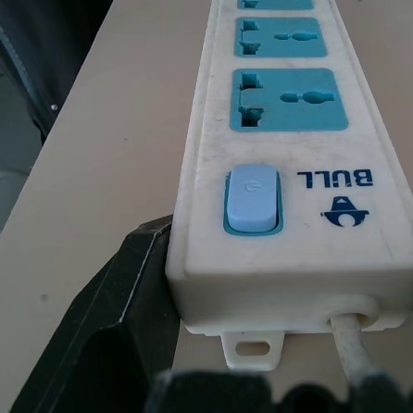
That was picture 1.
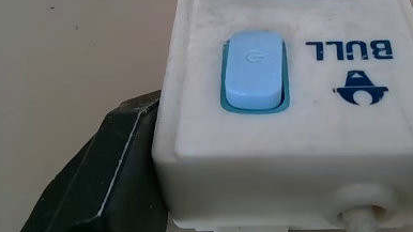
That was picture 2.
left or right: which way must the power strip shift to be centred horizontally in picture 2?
Left.
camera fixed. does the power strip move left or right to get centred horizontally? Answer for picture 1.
Left.
